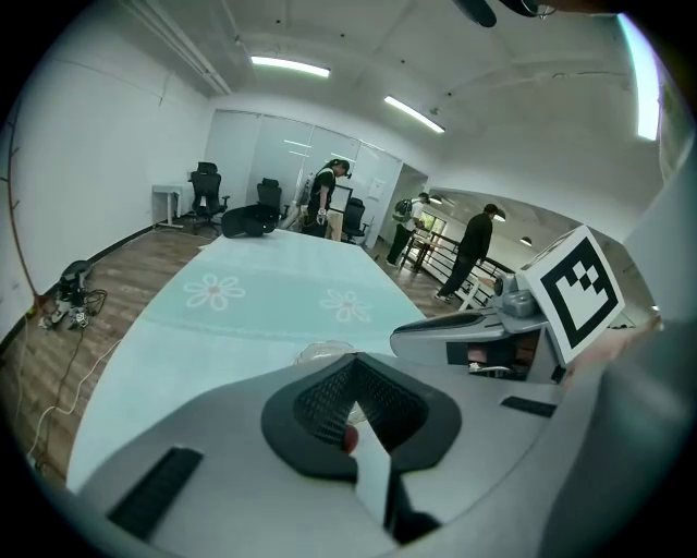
- Now determine: the surface at (312, 165) or the surface at (423, 168), which is farther from the camera? Answer in JSON.
- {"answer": "surface at (423, 168)"}
- Which of these is closer to the viewer: the surface at (278, 348) or the surface at (399, 300)? Answer in JSON.
- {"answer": "surface at (278, 348)"}
- Estimate depth: the surface at (208, 329). Answer in mm. Answer in JSON.
- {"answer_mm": 262}
- How far off is the surface at (388, 169) from whoever took this picture? Answer in mm. Answer in JSON.
- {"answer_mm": 3452}
- What depth would a depth sensor at the camera report for the surface at (323, 335)? Answer in mm. Answer in JSON.
- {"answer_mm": 361}
- Estimate how far the surface at (323, 335) lies from the surface at (388, 169) in the physical scene. Answer in mm. Answer in JSON.
- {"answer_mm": 4203}
